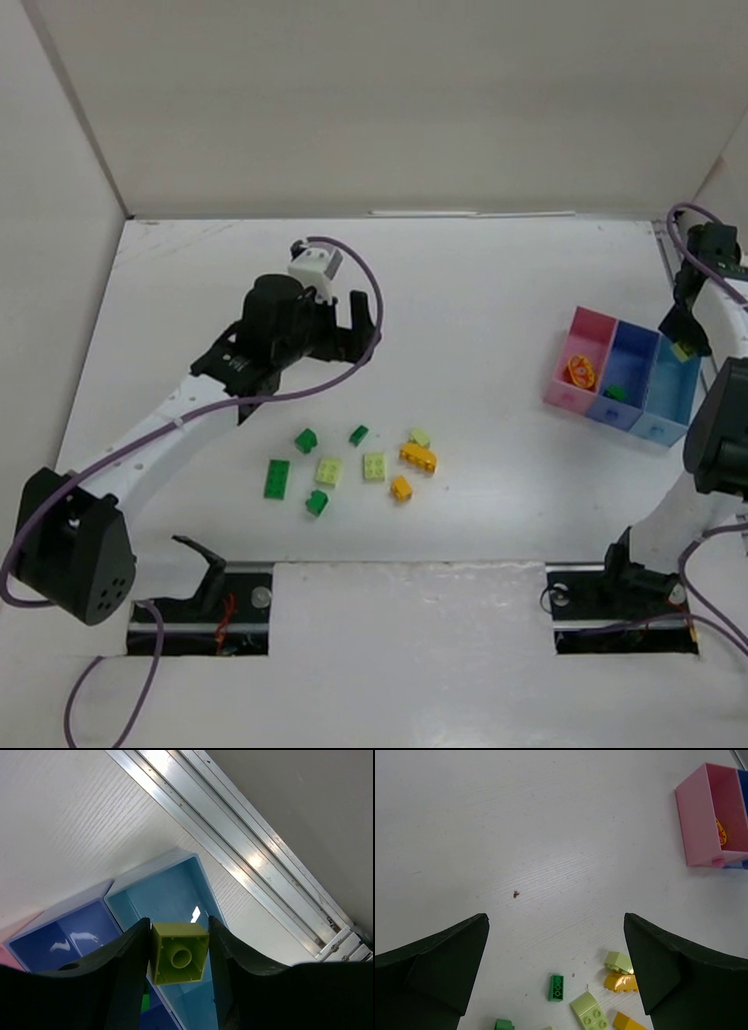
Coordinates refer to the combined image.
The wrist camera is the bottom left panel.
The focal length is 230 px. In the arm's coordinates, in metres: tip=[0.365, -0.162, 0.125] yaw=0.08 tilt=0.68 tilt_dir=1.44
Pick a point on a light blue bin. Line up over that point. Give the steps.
Light blue bin: at (174, 893)
Going straight down, the gripper lands at: (179, 921)
Offset right in the picture ≈ 0.008 m (measured parallel to the ground, though from here the point appears left of the landing spot)
Offset up in the picture ≈ -0.002 m
Picture right, in the arm's axes = (cos(yaw), sin(yaw)) = (cos(0.08), sin(0.08)) = (0.997, 0.080)
Picture up, in the arm's axes = (-sin(yaw), cos(yaw)) = (-0.080, 0.997)
Move = offset right * picture right + offset up * picture up = 0.008 * (0.997, 0.080) + (-0.002) * (-0.080, 0.997) = (0.008, -0.001) m
Target = tip + move = (0.365, -0.162) + (0.008, -0.001) = (0.373, -0.163) m
Distance to move = sqrt(0.008^2 + (-0.001)^2) = 0.008 m
Lined up to begin with (within 0.02 m)? 0.008 < 0.02, so yes
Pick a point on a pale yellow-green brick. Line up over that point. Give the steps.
Pale yellow-green brick: at (178, 952)
Going straight down, the gripper lands at: (179, 921)
Offset right in the picture ≈ -0.004 m
Offset up in the picture ≈ -0.011 m
Picture right, in the arm's axes = (cos(yaw), sin(yaw)) = (cos(0.08), sin(0.08)) = (0.997, 0.080)
Picture up, in the arm's axes = (-sin(yaw), cos(yaw)) = (-0.080, 0.997)
Move = offset right * picture right + offset up * picture up = -0.004 * (0.997, 0.080) + (-0.011) * (-0.080, 0.997) = (-0.003, -0.011) m
Target = tip + move = (0.365, -0.162) + (-0.003, -0.011) = (0.362, -0.173) m
Distance to move = sqrt((-0.003)^2 + (-0.011)^2) = 0.011 m
Lined up to begin with (within 0.02 m)? 0.011 < 0.02, so yes
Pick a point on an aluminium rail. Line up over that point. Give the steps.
Aluminium rail: at (233, 849)
Going straight down, the gripper lands at: (179, 921)
Offset right in the picture ≈ 0.077 m
Offset up in the picture ≈ 0.041 m
Picture right, in the arm's axes = (cos(yaw), sin(yaw)) = (cos(0.08), sin(0.08)) = (0.997, 0.080)
Picture up, in the arm's axes = (-sin(yaw), cos(yaw)) = (-0.080, 0.997)
Move = offset right * picture right + offset up * picture up = 0.077 * (0.997, 0.080) + 0.041 * (-0.080, 0.997) = (0.073, 0.047) m
Target = tip + move = (0.365, -0.162) + (0.073, 0.047) = (0.438, -0.115) m
Distance to move = sqrt(0.073^2 + 0.047^2) = 0.087 m
Lined up to begin with (within 0.02 m)? 0.087 >= 0.02, so no
